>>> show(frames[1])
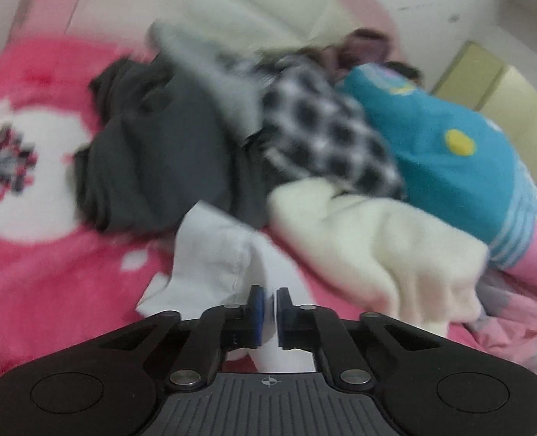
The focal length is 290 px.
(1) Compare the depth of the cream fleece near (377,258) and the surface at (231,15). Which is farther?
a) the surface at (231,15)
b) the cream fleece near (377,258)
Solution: a
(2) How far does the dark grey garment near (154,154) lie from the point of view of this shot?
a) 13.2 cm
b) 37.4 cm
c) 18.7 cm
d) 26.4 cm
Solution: c
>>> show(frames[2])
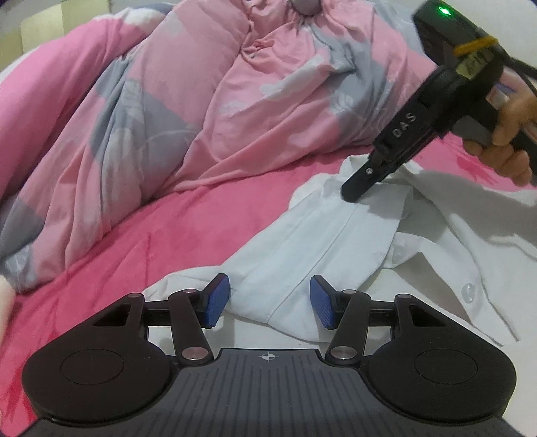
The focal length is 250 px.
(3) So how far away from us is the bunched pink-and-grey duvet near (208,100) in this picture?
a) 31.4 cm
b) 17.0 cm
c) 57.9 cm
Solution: a
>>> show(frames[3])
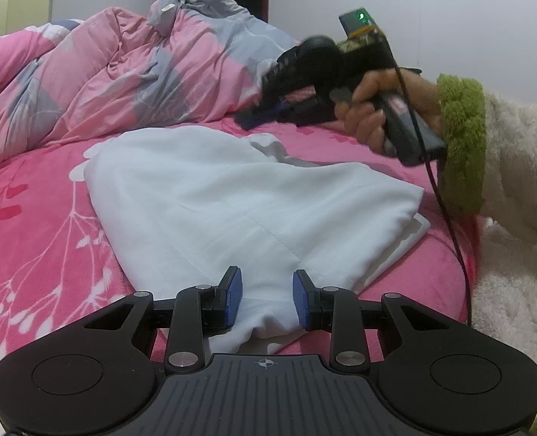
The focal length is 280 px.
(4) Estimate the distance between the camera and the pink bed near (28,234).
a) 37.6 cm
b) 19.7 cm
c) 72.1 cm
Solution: b
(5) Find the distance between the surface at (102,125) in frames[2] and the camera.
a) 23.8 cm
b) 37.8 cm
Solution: a
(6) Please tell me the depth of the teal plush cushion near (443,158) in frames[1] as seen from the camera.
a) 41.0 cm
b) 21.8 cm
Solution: a
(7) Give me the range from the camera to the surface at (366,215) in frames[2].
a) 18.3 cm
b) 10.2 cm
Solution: a
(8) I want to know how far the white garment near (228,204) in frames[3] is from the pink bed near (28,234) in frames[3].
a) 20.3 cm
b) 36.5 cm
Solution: a
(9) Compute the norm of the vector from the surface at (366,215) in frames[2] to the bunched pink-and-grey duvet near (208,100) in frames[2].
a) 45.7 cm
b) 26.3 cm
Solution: b
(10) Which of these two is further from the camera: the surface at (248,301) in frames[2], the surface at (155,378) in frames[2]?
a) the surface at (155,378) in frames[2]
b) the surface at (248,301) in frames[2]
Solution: b
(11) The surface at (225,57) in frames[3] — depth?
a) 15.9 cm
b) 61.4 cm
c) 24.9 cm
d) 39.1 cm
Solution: b
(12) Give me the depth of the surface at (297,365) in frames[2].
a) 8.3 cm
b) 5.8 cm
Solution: b
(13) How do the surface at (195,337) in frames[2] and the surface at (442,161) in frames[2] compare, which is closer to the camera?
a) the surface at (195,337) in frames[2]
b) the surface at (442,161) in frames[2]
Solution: a
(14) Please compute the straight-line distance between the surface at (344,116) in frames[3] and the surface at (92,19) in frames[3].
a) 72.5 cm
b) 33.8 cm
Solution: a
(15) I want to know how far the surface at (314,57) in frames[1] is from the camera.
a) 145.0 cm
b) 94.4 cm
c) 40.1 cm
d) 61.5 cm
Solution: d
